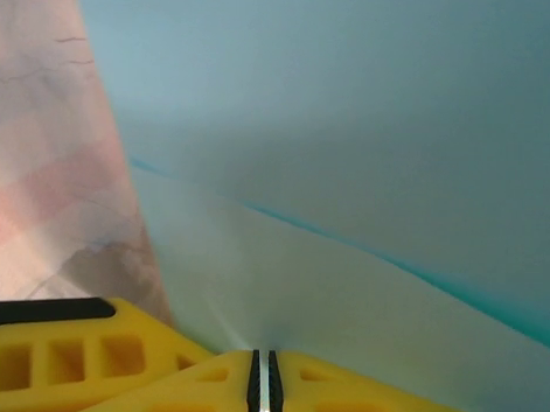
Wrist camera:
Query: Determine whether the point at <89, 250> is located at a distance greater than 30 centimeters from the camera. Write 1 for yes and 0 for no.
Result: 0
Query: Please compare the point at <83, 318> and the point at <416, 330> and say which is nearer to the camera.
Result: the point at <416, 330>
Query: What distance separates the point at <479, 299> from the camera? I need it in centimetres.
Result: 6.0 centimeters
